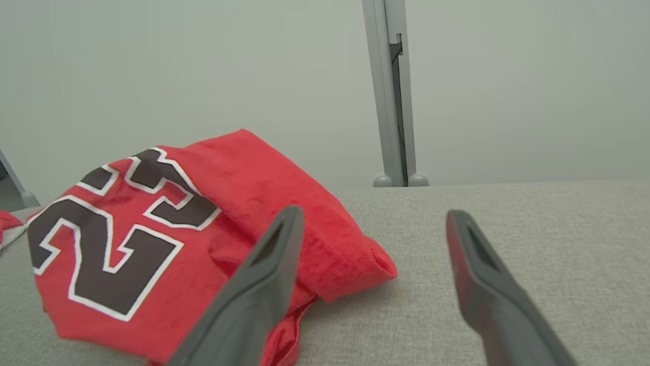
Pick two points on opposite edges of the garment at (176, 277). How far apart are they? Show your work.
True span ~ 14.0 cm
Opposite edges: (100, 343), (302, 170)
Span in the image = sqrt((302 - 100)**2 + (343 - 170)**2) = 266 px
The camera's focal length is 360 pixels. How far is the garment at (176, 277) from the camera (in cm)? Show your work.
Distance = focal length * true span / span in the image = 360 * 14.0 / 266 = 18.9 cm
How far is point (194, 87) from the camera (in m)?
0.696
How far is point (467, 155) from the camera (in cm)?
67.0
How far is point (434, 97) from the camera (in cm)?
62.8
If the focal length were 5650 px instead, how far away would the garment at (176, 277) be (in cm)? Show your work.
Distance = focal length * true span / span in the image = 5650 * 14.0 / 266 = 297.4 cm
